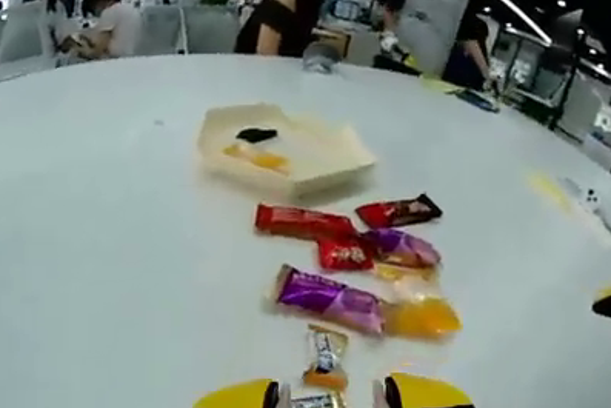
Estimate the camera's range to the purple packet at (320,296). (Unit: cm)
Estimated at 21 centimeters.
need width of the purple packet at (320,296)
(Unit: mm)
I'd put it at 25 millimeters.
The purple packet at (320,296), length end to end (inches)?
I'd guess 3 inches.
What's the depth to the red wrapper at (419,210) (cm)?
Estimated at 33 centimeters.
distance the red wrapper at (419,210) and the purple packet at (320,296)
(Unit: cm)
Approximately 17 centimeters.
